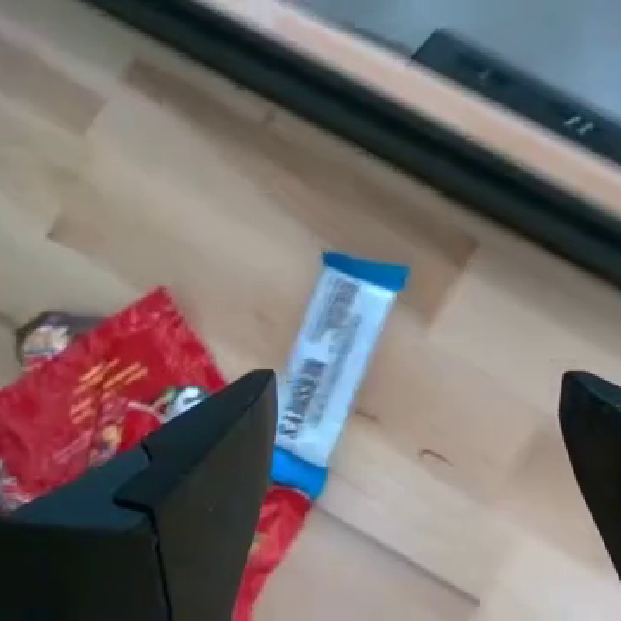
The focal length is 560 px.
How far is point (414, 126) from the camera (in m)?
0.214
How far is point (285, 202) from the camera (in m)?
0.232
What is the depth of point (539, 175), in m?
0.209
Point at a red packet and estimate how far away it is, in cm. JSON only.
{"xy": [69, 414], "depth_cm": 21.1}
